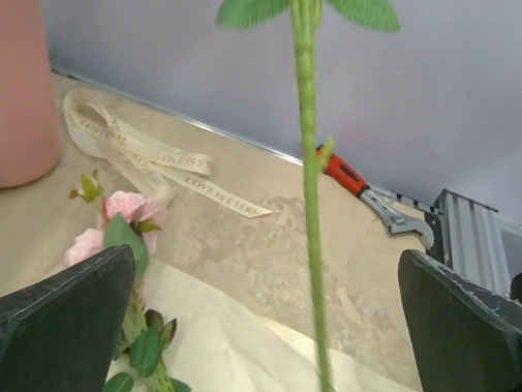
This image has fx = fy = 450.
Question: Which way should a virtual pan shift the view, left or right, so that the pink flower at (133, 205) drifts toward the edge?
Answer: right

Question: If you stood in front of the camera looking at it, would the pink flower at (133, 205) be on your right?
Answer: yes

